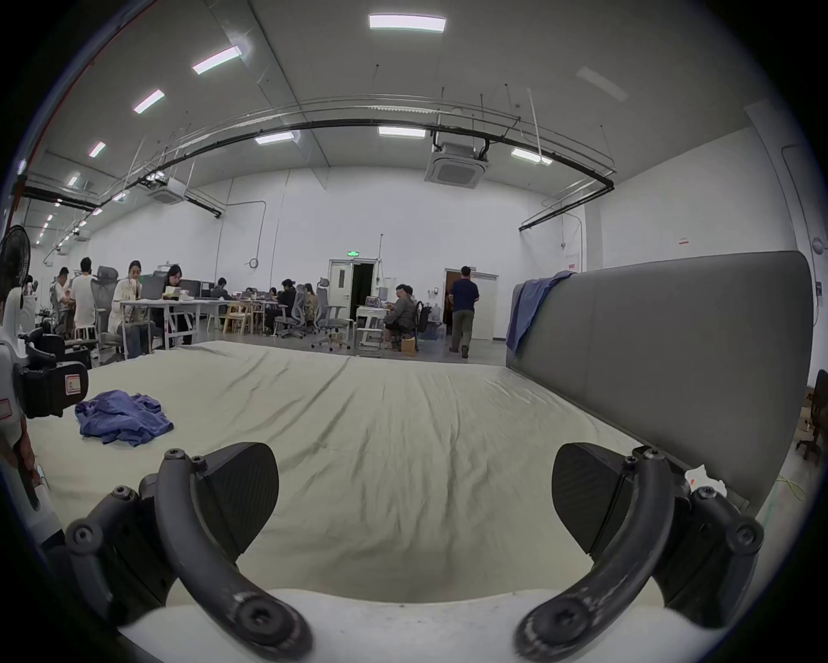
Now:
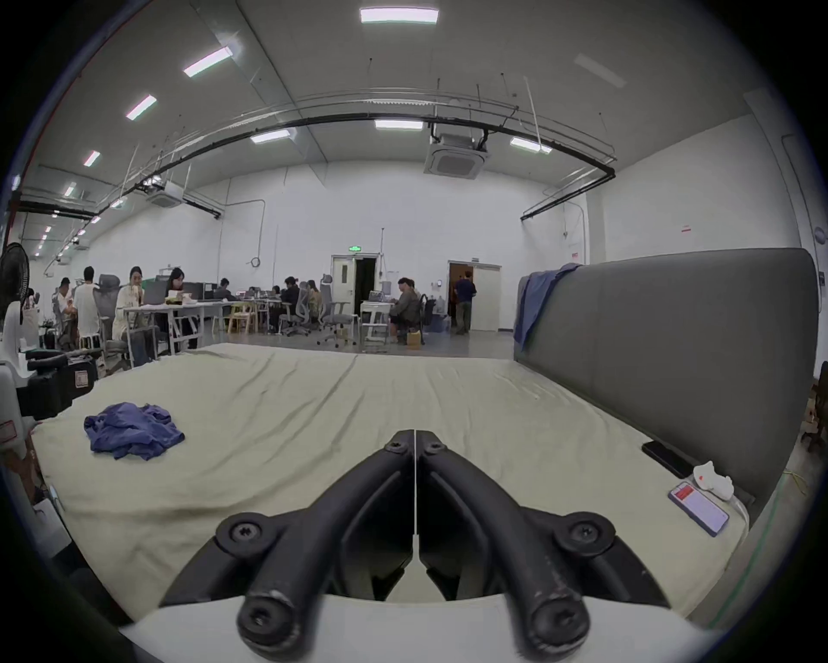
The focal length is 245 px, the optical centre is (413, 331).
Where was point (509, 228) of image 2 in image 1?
[507, 239]
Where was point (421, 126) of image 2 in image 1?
[423, 134]
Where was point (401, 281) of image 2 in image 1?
[399, 287]
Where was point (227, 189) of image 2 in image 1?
[229, 189]
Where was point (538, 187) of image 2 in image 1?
[537, 198]
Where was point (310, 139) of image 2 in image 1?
[313, 143]
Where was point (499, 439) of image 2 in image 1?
[487, 441]
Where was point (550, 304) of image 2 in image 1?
[543, 312]
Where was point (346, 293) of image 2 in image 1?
[342, 298]
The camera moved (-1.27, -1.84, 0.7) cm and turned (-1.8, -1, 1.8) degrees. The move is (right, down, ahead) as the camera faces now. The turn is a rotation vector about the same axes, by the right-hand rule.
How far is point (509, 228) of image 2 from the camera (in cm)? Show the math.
Match in image 1: (507, 239)
Lens distortion: too large to triangulate
Depth by eye ≈ 700.8 cm
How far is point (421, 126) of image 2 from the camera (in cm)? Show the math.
Match in image 1: (423, 134)
Lens distortion: too large to triangulate
Depth by eye ≈ 467.2 cm
